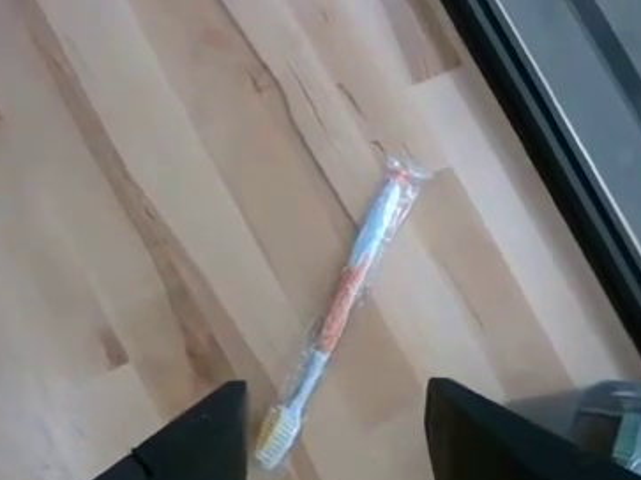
If this image were mirrored top-to-bottom, would the black frame rail at 581,175 then be to the left or right of the orange-and-white wrapped toothbrush at 339,316?
Answer: Right
If you scanned the image starting at its left edge, which would you reach last, the orange-and-white wrapped toothbrush at 339,316 or the black frame rail at 581,175?
Answer: The black frame rail
